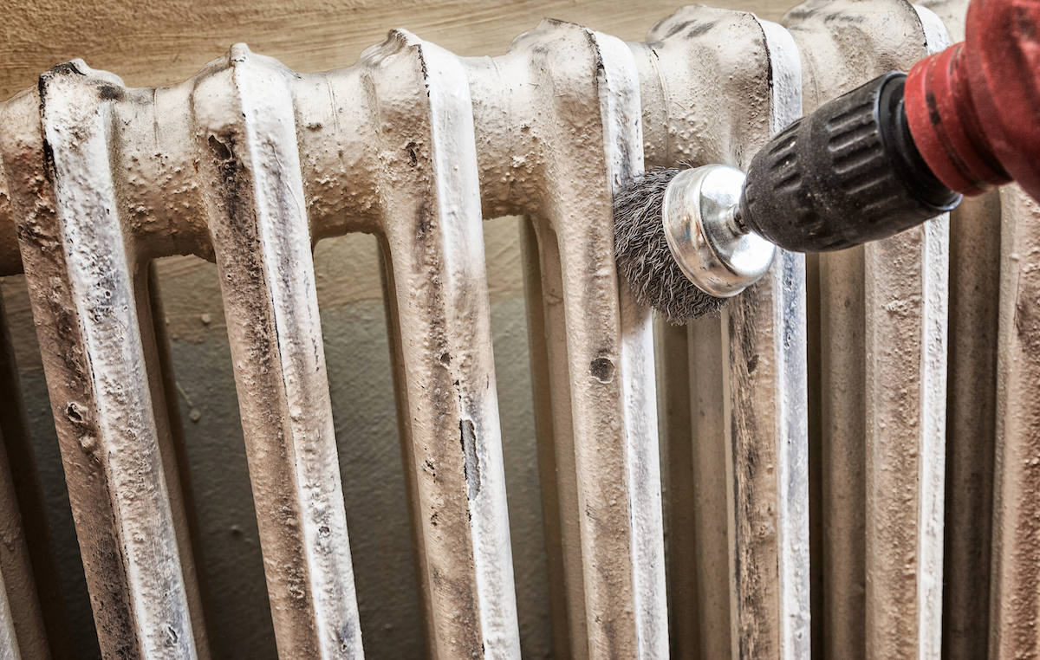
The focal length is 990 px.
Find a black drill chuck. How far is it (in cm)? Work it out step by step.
Position in the image: (842, 176)
Endpoints: (737, 219), (913, 145)
Size in pixels = √((913 − 737)² + (219 − 145)²) = 191 px
Actual size ≈ 5.5 cm
Distance = focal length × actual size / size in pixels = 990 × 5.5 / 191 = 28.5 cm
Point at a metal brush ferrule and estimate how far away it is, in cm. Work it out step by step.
Position in the image: (712, 230)
Endpoints: (687, 170), (738, 292)
Size in pixels = √((738 − 687)² + (292 − 170)²) = 132 px
Actual size ≈ 4.5 cm
Distance = focal length × actual size / size in pixels = 990 × 4.5 / 132 = 33.8 cm
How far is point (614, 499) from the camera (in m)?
0.384
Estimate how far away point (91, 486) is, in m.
0.357
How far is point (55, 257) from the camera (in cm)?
33.8
